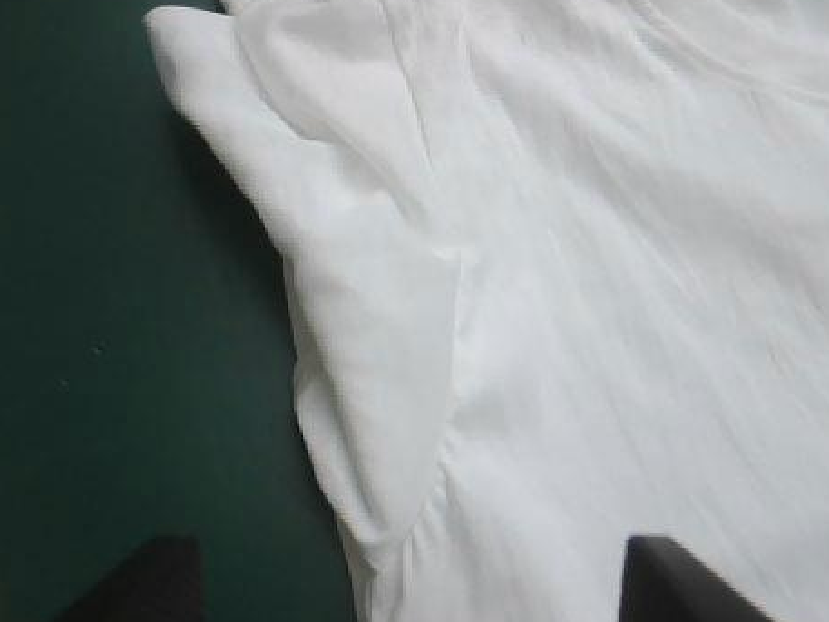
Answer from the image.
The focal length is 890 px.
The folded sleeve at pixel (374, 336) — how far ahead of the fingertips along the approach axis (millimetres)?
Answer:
165 mm
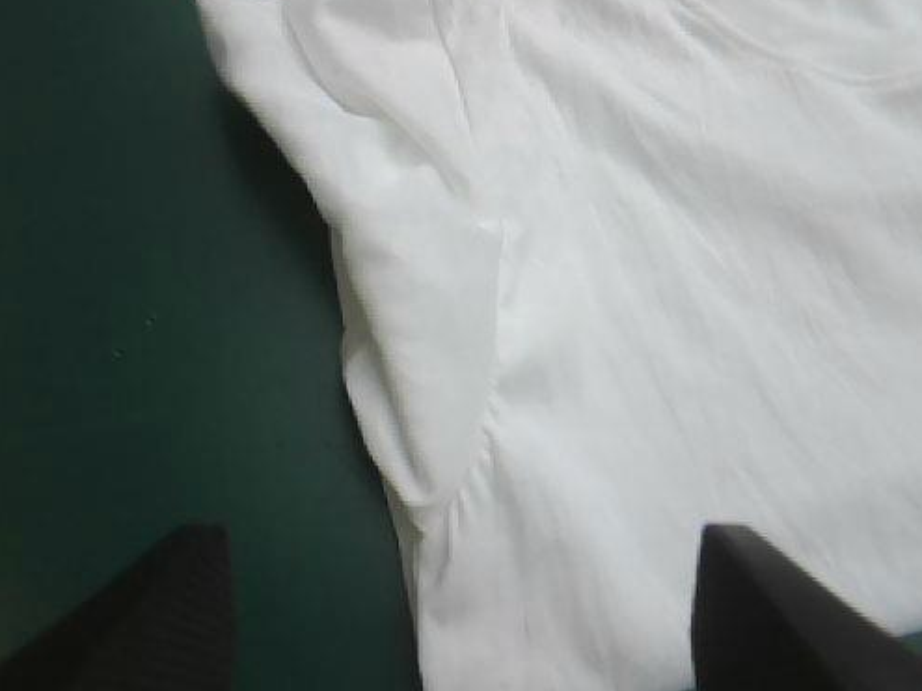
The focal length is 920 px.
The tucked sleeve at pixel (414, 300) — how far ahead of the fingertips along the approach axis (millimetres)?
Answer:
175 mm
